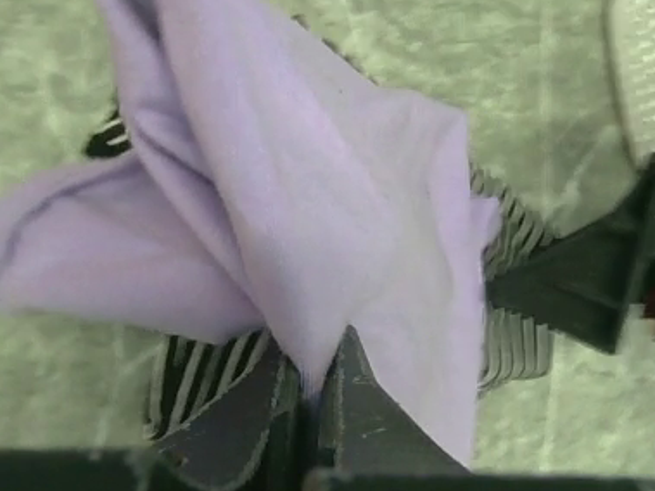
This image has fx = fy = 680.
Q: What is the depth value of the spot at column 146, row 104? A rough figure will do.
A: Around 154 millimeters
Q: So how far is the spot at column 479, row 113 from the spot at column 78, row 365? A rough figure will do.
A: Around 305 millimeters
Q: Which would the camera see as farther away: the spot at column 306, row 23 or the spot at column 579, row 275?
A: The spot at column 306, row 23
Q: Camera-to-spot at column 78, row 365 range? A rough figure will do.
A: Around 314 millimeters
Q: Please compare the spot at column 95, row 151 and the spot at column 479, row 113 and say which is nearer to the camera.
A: The spot at column 95, row 151
